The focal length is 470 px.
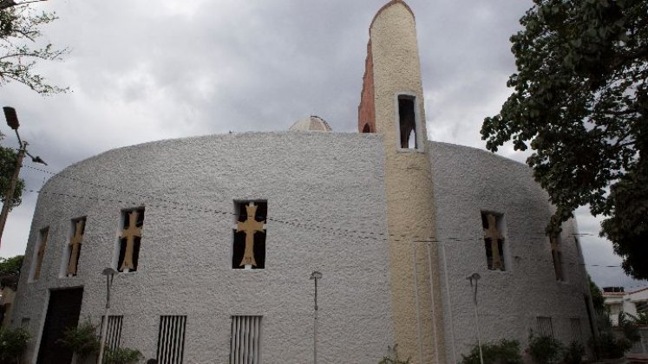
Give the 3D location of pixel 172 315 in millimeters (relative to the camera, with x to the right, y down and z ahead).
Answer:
(-4281, 3755, 13328)

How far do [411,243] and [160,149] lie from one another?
860cm

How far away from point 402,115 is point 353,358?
8656 millimetres

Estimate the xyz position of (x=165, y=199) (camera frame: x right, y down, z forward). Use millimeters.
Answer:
(-4946, 554, 14727)

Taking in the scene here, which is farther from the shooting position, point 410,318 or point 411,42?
point 411,42

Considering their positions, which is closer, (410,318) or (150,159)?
(410,318)

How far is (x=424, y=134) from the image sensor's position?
49.6ft

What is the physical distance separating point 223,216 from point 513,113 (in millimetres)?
8504

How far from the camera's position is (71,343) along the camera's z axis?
13.8m

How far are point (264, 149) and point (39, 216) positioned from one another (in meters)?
10.6

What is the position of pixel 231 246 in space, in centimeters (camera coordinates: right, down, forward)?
(-271, 189, 1381)

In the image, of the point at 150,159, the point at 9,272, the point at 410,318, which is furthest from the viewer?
the point at 9,272

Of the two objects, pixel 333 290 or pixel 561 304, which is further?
pixel 561 304

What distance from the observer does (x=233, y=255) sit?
15.7 metres

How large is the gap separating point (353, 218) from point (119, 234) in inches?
298

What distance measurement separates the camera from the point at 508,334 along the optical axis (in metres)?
14.4

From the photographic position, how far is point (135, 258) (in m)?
16.4

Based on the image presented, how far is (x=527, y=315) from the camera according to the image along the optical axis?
49.4ft

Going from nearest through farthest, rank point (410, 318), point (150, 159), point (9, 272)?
1. point (410, 318)
2. point (150, 159)
3. point (9, 272)

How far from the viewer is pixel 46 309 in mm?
16219

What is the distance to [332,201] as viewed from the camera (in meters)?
14.1

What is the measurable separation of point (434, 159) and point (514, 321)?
18.4 feet

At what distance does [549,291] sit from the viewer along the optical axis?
16.2m
